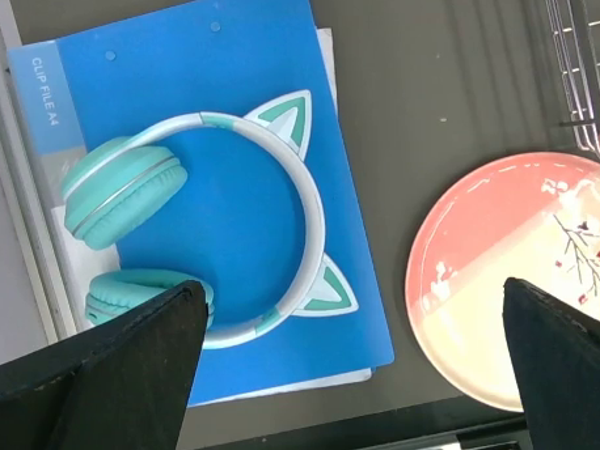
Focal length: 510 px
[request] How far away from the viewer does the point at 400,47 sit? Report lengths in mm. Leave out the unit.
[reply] 393
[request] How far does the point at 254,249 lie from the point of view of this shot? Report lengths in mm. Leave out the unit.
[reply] 417
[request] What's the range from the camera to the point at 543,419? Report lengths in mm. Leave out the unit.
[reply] 111
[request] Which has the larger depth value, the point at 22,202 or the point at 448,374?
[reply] point at 22,202
